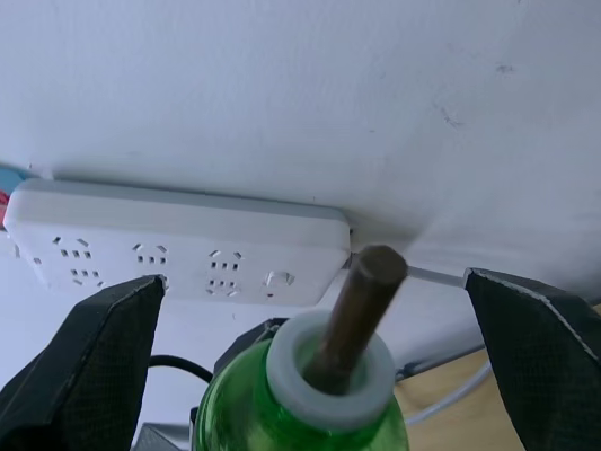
(1) between the power strip seen at column 176, row 242 and pixel column 566, row 27 which is further from camera
Tell me briefly.
Solution: The power strip seen at column 176, row 242 is the farther one.
(2) What distance is there between pixel column 34, row 46 and the power strip seen at column 176, row 242? In centimeters, please. Tell me briefly.
Solution: approx 10.3 cm
(3) What's the as-the-crow-flies distance from pixel column 566, row 27 to pixel column 46, row 61? In centimeters, please. Tell me briefly.
Solution: Looks like 19.7 cm.
(4) Does pixel column 46, row 61 appear deeper in the image than pixel column 530, row 178?
Solution: No
(5) Tell me how far it is between pixel column 559, row 138 and pixel column 577, row 151. In centimeters, please. Tell me briefly.
Solution: Approximately 1.5 cm.
(6) How far away does pixel column 34, row 46 sit from the point where this was shot? In centimeters, please. Tell me briefly.
Solution: Close to 16.2 cm.
(7) For this image, determine the depth of pixel column 577, row 151. In centimeters, please. Tell me briefly.
Solution: Depth: 21.9 cm.
(8) Of pixel column 132, row 16 and pixel column 559, row 138, which one is farther from the camera? Tell me briefly.
Solution: pixel column 559, row 138
